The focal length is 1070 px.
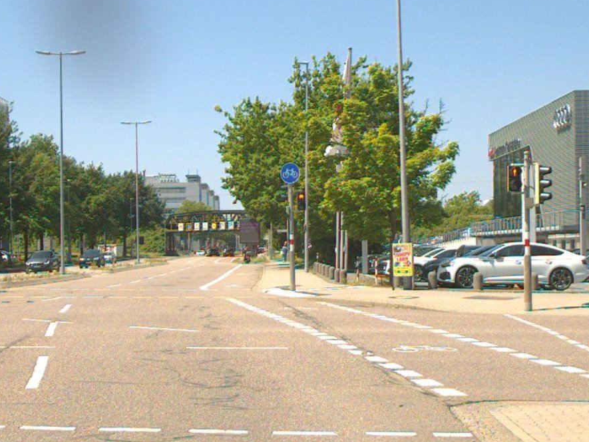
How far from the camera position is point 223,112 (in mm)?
67051

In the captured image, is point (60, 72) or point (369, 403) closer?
point (369, 403)

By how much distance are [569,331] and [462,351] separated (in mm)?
3762

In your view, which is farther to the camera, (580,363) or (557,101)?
(557,101)

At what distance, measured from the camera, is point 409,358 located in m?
13.4

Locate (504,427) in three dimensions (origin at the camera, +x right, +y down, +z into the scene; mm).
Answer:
(1700, 1597, 8708)

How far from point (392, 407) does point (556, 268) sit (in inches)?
942

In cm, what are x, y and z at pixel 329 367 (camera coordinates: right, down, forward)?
(41, 163, 1257)

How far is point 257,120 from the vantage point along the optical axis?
218 feet

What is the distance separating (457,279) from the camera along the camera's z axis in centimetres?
3258

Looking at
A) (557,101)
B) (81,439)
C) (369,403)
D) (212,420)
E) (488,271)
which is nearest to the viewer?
(81,439)

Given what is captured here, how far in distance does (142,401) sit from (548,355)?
6086mm

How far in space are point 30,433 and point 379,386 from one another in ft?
13.0

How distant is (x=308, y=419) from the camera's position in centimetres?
910

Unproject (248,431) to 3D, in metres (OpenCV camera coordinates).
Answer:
(-0.36, 1.59, 8.49)

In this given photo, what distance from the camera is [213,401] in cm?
1000

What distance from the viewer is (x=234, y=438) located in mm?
8137

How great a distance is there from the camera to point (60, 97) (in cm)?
5092

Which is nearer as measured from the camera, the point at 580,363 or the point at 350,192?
the point at 580,363

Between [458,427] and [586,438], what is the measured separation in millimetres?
1050

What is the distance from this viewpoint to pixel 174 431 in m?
8.49

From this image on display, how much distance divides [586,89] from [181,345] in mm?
65521

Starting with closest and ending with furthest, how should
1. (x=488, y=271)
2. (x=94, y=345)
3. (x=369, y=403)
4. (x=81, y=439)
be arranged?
(x=81, y=439) → (x=369, y=403) → (x=94, y=345) → (x=488, y=271)
